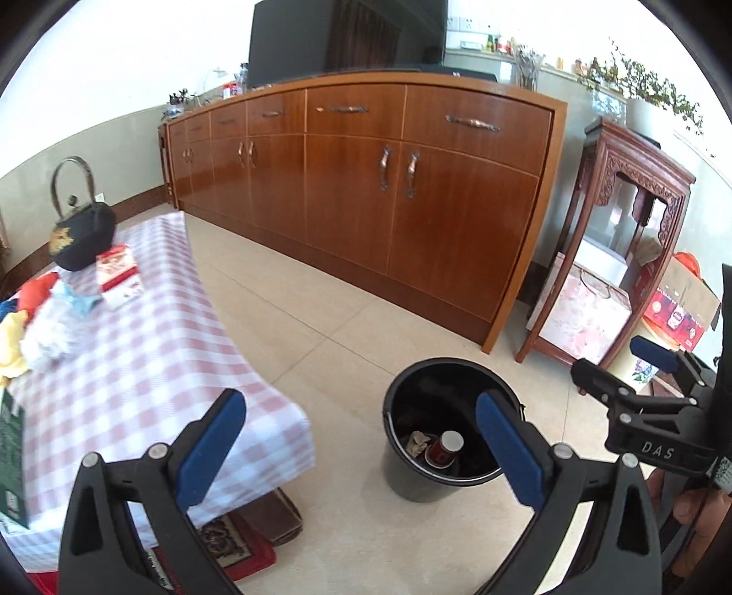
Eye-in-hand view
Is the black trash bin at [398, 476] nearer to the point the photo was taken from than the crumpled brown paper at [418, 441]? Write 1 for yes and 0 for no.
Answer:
1
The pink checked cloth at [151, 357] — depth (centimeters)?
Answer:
Looks like 17.8 centimeters.
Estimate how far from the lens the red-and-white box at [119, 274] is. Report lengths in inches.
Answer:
The camera is 8.3 inches from the red-and-white box at [119, 274].
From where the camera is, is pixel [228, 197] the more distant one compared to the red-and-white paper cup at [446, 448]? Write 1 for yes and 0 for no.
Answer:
1
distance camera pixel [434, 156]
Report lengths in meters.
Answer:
Pixel [434, 156] sits about 0.634 meters away.
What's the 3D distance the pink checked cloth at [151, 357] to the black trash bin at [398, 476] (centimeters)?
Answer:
About 44.3 centimeters apart.
